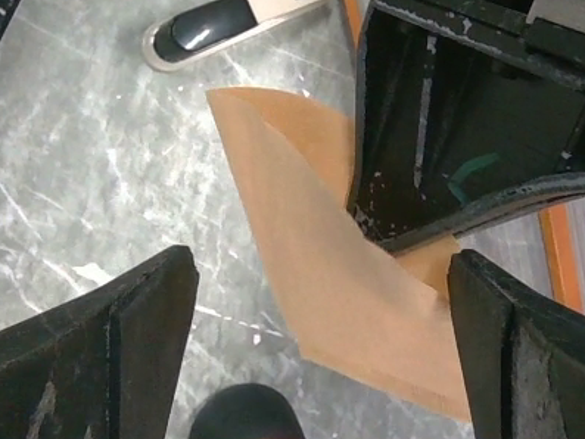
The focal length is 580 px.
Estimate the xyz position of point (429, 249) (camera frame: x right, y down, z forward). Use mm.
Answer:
(38, 8, 160)

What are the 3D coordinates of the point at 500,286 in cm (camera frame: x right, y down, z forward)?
(3.9, 1.3, 10.7)

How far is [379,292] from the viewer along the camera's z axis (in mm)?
172

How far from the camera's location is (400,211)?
16.0cm

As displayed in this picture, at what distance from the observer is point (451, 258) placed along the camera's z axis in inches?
5.66

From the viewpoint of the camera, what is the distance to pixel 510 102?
0.126 metres

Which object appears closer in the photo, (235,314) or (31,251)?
(31,251)

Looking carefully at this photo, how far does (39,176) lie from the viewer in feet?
1.348

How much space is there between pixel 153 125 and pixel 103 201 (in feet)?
0.213

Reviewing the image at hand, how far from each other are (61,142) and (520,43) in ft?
1.205

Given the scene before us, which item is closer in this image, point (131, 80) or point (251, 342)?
point (131, 80)

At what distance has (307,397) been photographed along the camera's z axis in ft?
1.672

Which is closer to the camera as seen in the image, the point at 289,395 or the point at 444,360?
the point at 444,360

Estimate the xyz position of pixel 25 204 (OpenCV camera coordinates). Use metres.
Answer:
(-0.181, -0.011, 0.410)

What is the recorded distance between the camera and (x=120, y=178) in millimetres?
431

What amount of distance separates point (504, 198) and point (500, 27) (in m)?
0.037

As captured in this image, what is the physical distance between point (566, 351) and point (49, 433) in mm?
69

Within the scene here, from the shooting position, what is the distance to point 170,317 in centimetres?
12.9

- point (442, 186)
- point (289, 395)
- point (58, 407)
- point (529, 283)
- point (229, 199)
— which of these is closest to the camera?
point (58, 407)

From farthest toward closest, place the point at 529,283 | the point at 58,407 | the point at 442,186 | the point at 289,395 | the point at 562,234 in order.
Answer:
the point at 529,283, the point at 289,395, the point at 562,234, the point at 442,186, the point at 58,407

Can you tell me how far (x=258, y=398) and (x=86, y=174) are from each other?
0.708 feet

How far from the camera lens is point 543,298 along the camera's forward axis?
0.101 meters

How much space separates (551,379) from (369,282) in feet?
0.327
